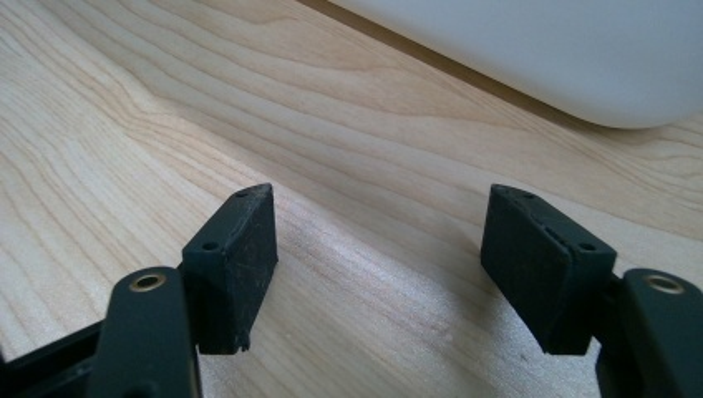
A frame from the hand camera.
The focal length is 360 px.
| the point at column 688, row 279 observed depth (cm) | 10 |
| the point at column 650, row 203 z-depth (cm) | 11 |
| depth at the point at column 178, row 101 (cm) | 14 |
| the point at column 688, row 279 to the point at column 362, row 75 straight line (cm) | 12 |
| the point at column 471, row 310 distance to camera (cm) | 10 |
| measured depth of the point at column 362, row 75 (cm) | 14 |
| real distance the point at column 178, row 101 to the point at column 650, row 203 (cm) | 17 |
